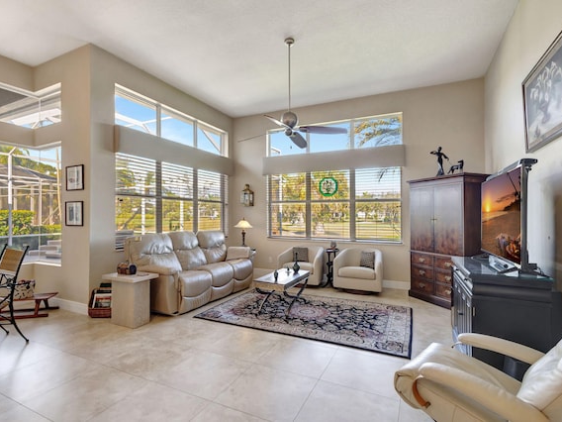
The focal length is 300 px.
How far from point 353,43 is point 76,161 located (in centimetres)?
416

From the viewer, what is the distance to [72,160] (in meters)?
4.23

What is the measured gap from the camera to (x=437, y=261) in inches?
183

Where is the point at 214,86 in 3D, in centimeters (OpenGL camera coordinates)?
(-121, 224, -540)

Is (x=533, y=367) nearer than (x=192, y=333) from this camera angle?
Yes

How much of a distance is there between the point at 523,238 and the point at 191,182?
207 inches

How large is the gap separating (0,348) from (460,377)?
403cm

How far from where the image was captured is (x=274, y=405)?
2.14m

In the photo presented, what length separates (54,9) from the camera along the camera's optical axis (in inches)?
131

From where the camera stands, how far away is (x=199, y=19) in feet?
11.5

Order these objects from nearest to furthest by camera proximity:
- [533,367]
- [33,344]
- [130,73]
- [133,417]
1. [533,367]
2. [133,417]
3. [33,344]
4. [130,73]

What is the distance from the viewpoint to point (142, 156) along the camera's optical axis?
4.78 m

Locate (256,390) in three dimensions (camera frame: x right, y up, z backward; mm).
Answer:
(-189, -1387, -2315)

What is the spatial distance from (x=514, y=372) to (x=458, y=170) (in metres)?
3.80

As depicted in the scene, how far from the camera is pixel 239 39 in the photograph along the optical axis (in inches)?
154

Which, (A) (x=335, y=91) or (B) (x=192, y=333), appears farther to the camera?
(A) (x=335, y=91)

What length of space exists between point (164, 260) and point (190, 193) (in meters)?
1.93

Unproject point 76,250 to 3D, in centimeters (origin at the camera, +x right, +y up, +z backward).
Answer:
(-288, -55, -418)

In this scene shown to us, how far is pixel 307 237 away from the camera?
647cm

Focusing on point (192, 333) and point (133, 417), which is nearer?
point (133, 417)

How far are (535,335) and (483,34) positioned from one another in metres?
3.61

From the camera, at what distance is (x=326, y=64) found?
461 centimetres

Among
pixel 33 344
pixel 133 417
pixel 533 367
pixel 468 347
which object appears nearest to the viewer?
pixel 533 367
